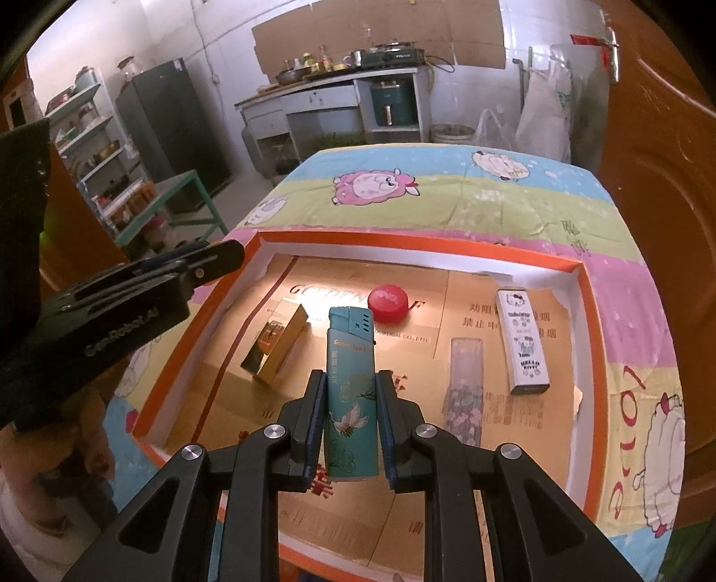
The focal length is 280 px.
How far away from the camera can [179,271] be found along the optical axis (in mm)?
108

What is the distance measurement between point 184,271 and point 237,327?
117mm

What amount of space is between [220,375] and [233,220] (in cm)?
191.0

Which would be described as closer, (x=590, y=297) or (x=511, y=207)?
(x=590, y=297)

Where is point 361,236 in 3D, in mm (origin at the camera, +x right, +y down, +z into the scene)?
(7, -59, 227)

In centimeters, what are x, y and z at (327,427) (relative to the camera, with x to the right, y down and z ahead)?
(-1.1, 5.1, 10.8)

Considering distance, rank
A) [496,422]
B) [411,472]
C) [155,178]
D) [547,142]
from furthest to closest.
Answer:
[155,178] → [547,142] → [496,422] → [411,472]

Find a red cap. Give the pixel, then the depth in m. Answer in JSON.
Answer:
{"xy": [388, 303], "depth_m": 0.194}

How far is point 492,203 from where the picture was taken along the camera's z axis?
0.899ft

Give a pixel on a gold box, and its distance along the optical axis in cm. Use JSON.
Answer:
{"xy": [276, 352], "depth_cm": 18.3}

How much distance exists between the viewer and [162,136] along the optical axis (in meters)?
1.600

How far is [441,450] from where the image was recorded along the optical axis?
0.069 m

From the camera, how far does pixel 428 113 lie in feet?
4.416

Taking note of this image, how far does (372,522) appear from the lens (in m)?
0.120

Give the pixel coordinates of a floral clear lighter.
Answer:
(466, 385)

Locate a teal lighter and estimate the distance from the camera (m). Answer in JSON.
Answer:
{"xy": [351, 389], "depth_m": 0.117}

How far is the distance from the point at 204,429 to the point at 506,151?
0.551 m

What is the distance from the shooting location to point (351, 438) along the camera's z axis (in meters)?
0.106

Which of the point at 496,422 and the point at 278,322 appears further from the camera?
the point at 278,322

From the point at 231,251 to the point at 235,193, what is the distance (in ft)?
7.899

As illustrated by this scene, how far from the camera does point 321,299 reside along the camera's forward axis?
0.227 meters

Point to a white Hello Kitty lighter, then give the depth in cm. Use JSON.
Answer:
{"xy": [523, 340], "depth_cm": 15.3}
